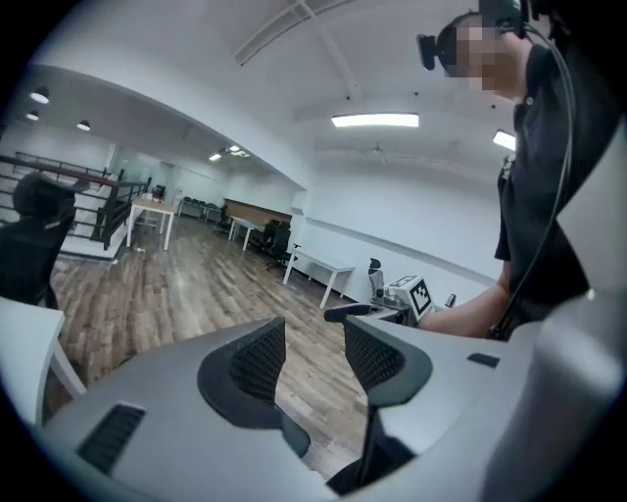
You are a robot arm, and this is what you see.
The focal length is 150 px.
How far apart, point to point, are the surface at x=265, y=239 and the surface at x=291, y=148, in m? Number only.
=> 2.470
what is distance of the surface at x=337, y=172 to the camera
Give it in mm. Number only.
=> 3391
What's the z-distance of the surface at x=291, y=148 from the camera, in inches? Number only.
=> 114.2
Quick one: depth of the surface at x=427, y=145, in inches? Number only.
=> 74.9
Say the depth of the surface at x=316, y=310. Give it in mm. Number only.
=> 2299
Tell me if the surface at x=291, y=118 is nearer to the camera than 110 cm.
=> no
